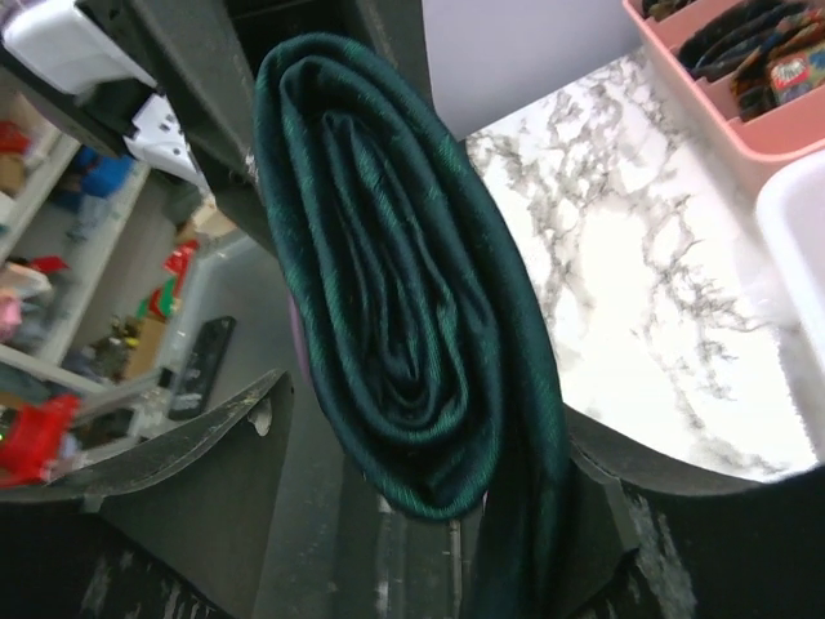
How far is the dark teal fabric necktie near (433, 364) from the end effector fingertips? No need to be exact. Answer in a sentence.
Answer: The gap is 6 cm.
